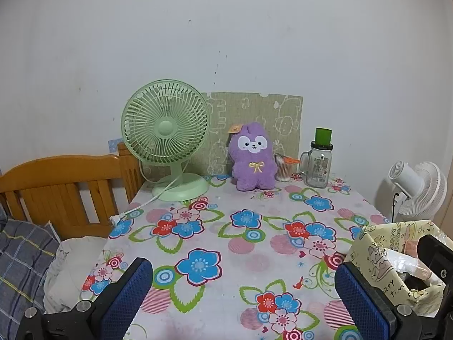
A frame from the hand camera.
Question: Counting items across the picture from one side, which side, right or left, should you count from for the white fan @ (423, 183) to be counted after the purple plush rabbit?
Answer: left

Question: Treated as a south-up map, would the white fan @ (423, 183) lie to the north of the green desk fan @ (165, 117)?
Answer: yes

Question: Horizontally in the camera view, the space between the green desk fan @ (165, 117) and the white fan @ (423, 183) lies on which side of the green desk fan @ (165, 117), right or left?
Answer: right

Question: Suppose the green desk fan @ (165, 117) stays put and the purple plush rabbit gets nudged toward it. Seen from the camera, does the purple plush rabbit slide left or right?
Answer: left

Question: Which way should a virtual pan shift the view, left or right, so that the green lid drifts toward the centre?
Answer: right

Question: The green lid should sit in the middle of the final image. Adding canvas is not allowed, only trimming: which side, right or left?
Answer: left

